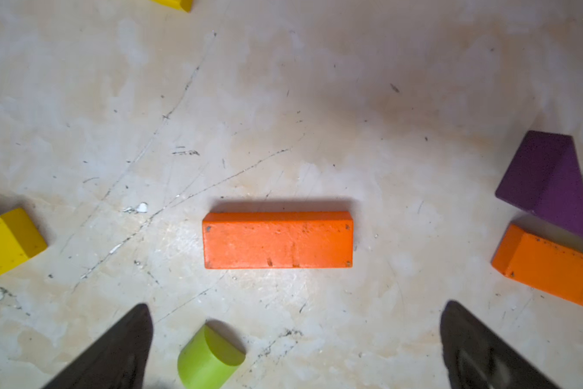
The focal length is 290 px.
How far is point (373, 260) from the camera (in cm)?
19.5
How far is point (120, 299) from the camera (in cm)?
19.6
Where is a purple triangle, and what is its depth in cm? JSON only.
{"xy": [541, 186], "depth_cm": 16.2}
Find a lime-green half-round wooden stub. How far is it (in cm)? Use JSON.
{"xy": [210, 359], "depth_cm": 18.6}
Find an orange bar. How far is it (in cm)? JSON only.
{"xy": [247, 240], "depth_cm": 17.5}
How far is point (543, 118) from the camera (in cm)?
18.3
